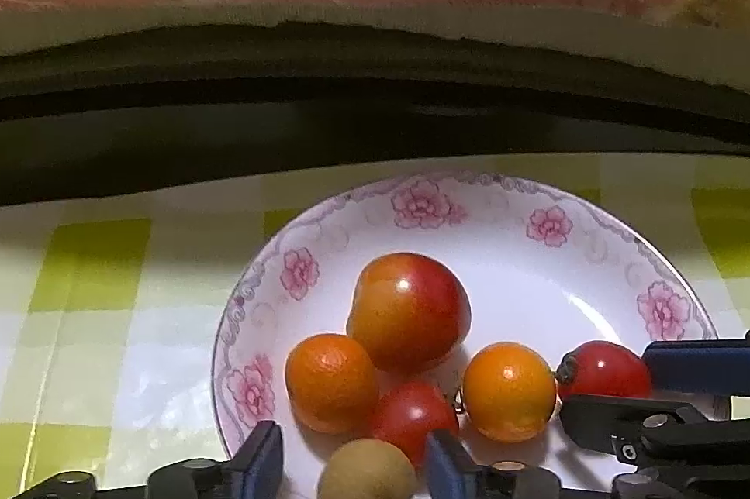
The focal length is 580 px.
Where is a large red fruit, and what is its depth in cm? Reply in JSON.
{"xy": [408, 309], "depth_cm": 19.0}
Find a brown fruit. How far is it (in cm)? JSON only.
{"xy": [365, 487], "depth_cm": 15.0}
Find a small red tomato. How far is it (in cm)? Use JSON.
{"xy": [598, 369], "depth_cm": 18.3}
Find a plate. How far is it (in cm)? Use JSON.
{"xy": [554, 274], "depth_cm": 23.8}
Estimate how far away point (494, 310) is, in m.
0.23
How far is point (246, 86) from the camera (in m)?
0.26
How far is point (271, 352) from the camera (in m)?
0.20
